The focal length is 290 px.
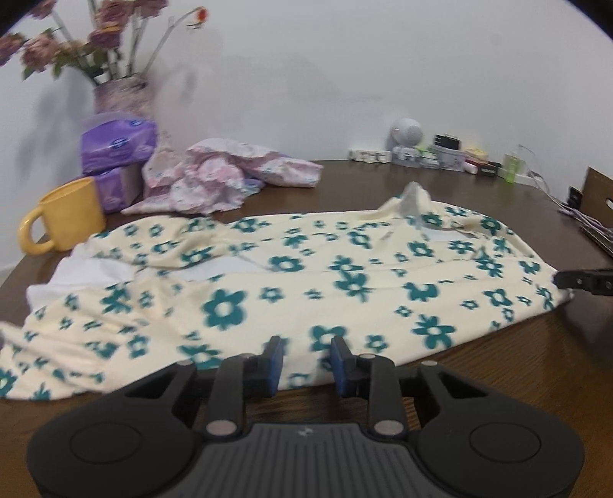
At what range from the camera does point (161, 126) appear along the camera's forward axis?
0.530 metres

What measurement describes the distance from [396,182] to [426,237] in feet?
0.894

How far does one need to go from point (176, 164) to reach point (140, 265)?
256 mm

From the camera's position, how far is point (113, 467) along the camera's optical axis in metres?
0.039

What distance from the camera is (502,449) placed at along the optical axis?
0.044 m

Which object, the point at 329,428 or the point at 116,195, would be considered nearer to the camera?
the point at 329,428

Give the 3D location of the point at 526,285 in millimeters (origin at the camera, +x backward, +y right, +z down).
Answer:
(-222, 220, 8)

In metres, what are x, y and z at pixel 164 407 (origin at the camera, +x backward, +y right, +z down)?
(-0.063, -0.037, 0.034)

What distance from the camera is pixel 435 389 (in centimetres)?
7.4

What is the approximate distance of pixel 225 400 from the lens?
0.235 ft

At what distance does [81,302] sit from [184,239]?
0.120 metres

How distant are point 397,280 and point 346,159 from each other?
0.577 m

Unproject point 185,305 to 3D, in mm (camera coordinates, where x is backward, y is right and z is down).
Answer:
(-185, -84, 20)

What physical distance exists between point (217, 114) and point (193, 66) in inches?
5.54

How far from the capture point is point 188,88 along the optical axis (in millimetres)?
502

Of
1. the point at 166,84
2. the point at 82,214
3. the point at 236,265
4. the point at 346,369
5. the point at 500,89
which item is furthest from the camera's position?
the point at 500,89

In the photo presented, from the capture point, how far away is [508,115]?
29.13 inches

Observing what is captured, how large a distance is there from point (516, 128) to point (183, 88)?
115.1 cm

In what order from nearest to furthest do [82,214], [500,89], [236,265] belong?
[236,265], [82,214], [500,89]

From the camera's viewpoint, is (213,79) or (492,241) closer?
(492,241)

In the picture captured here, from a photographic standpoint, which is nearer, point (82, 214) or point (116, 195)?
point (82, 214)

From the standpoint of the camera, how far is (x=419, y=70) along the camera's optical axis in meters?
0.604

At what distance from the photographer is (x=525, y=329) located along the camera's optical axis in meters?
0.191
